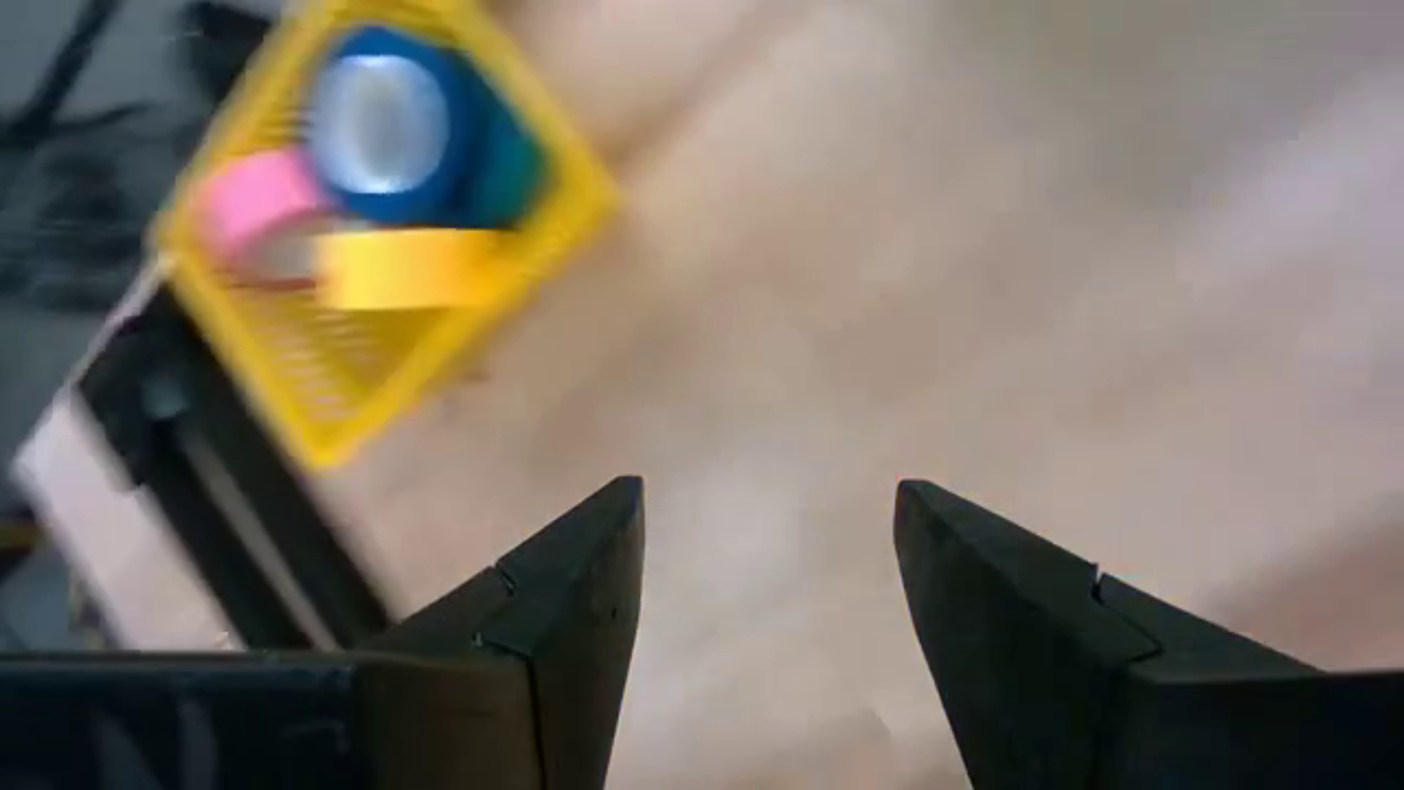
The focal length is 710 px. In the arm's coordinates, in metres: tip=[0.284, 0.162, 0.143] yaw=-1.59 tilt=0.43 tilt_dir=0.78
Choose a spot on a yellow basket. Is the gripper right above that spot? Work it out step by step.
Yellow basket: pixel (334, 369)
Going straight down, the gripper lands at: (866, 435)
Error right in the image ≈ -0.203 m
Error up in the image ≈ 0.022 m
Image right, in the arm's axes = (cos(yaw), sin(yaw)) = (cos(-1.59), sin(-1.59)) = (-0.019, -1.000)
Image up, in the arm's axes = (-sin(yaw), cos(yaw)) = (1.000, -0.019)
Move = error right × image right + error up × image up = -0.203 × (-0.019, -1.000) + 0.022 × (1.000, -0.019) = (0.026, 0.203) m
Goal = tip + move = (0.284, 0.162) + (0.026, 0.203) = (0.310, 0.365) m
Distance to move = √(0.026² + 0.203²) = 0.205 m
Lined up (within 0.02 m)? 0.205 ≥ 0.02, so no
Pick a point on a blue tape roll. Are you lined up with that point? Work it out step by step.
Blue tape roll: pixel (398, 106)
Going straight down, the gripper lands at: (866, 435)
Error right in the image ≈ -0.116 m
Error up in the image ≈ 0.094 m
Image right, in the arm's axes = (cos(yaw), sin(yaw)) = (cos(-1.59), sin(-1.59)) = (-0.019, -1.000)
Image up, in the arm's axes = (-sin(yaw), cos(yaw)) = (1.000, -0.019)
Move = error right × image right + error up × image up = -0.116 × (-0.019, -1.000) + 0.094 × (1.000, -0.019) = (0.096, 0.114) m
Goal = tip + move = (0.284, 0.162) + (0.096, 0.114) = (0.380, 0.276) m
Distance to move = √(0.096² + 0.114²) = 0.149 m
Lined up (within 0.02 m)? 0.149 ≥ 0.02, so no
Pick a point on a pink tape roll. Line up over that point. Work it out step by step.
Pink tape roll: pixel (259, 198)
Going straight down, the gripper lands at: (866, 435)
Error right in the image ≈ -0.199 m
Error up in the image ≈ 0.081 m
Image right, in the arm's axes = (cos(yaw), sin(yaw)) = (cos(-1.59), sin(-1.59)) = (-0.019, -1.000)
Image up, in the arm's axes = (-sin(yaw), cos(yaw)) = (1.000, -0.019)
Move = error right × image right + error up × image up = -0.199 × (-0.019, -1.000) + 0.081 × (1.000, -0.019) = (0.085, 0.197) m
Goal = tip + move = (0.284, 0.162) + (0.085, 0.197) = (0.369, 0.359) m
Distance to move = √(0.085² + 0.197²) = 0.215 m
Already lined up (within 0.02 m)? 0.215 ≥ 0.02, so no
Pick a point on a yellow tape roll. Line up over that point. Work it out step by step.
Yellow tape roll: pixel (391, 271)
Going straight down, the gripper lands at: (866, 435)
Error right in the image ≈ -0.114 m
Error up in the image ≈ 0.049 m
Image right, in the arm's axes = (cos(yaw), sin(yaw)) = (cos(-1.59), sin(-1.59)) = (-0.019, -1.000)
Image up, in the arm's axes = (-sin(yaw), cos(yaw)) = (1.000, -0.019)
Move = error right × image right + error up × image up = -0.114 × (-0.019, -1.000) + 0.049 × (1.000, -0.019) = (0.051, 0.113) m
Goal = tip + move = (0.284, 0.162) + (0.051, 0.113) = (0.335, 0.275) m
Distance to move = √(0.051² + 0.113²) = 0.124 m
Already lined up (within 0.02 m)? 0.124 ≥ 0.02, so no
